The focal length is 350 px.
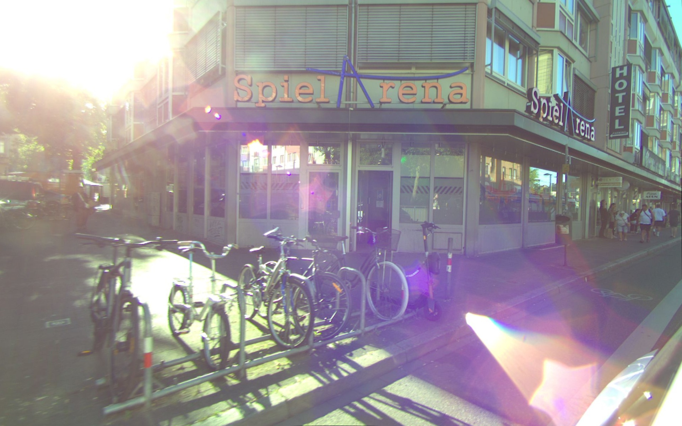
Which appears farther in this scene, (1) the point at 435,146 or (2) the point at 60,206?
(2) the point at 60,206

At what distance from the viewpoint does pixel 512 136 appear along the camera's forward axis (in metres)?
8.83

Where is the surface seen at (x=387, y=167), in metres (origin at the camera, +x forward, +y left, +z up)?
(9.64, -1.39, 1.10)

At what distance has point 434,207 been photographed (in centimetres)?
959

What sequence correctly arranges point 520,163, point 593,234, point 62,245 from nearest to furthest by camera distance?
point 62,245 → point 520,163 → point 593,234

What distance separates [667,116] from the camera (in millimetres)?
29009

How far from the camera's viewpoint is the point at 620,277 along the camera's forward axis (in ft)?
25.5

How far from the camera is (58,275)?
605 cm

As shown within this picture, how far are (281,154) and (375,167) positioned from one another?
8.58ft

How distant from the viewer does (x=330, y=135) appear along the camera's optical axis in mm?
9361

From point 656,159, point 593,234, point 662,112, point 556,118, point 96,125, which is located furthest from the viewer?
point 96,125

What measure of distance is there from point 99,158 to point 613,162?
2693 centimetres

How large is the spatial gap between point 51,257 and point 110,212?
16.3m

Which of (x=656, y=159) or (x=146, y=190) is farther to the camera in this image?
(x=656, y=159)

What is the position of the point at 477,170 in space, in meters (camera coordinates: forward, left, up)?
(9.39, -3.75, 0.97)

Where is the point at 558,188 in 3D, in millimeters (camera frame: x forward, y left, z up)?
(13829, -8720, 761)

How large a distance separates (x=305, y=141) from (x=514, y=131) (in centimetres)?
534

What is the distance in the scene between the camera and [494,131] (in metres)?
8.39

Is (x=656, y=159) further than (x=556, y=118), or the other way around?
(x=656, y=159)

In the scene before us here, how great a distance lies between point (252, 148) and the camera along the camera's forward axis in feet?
37.3

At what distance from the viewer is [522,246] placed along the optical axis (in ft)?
37.0

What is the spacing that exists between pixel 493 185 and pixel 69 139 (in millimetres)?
33907

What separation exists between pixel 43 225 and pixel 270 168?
1065 centimetres
